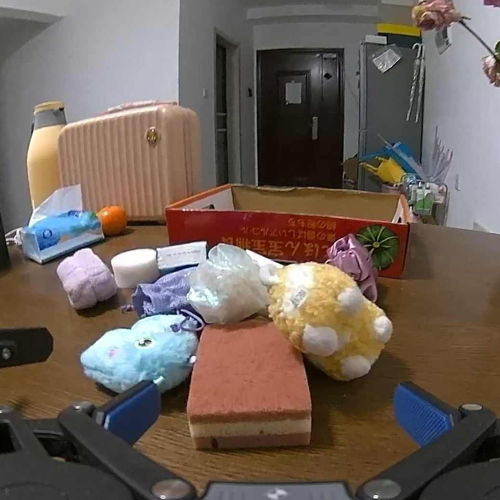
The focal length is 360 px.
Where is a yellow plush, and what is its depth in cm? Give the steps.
Pixel: (325, 321)
Edges: (294, 349), (358, 285)
Size in pixels = √((358 − 294)² + (349 − 285)²) = 91 px
True size ≈ 5.2 cm
Depth = focal length × true size / size in pixels = 360 × 5.2 / 91 = 20.6 cm
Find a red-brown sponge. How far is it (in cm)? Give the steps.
Pixel: (248, 378)
Edges: (189, 387), (307, 380)
Size in pixels = √((307 − 189)² + (387 − 380)²) = 118 px
True size ≈ 6.9 cm
Depth = focal length × true size / size in pixels = 360 × 6.9 / 118 = 21.1 cm
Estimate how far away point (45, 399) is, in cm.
22.5
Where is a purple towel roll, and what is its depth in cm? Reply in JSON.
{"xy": [86, 277], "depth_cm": 33.8}
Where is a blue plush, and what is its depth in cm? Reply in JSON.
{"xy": [139, 354], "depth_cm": 22.2}
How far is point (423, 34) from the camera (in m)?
2.220
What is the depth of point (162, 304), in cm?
28.6
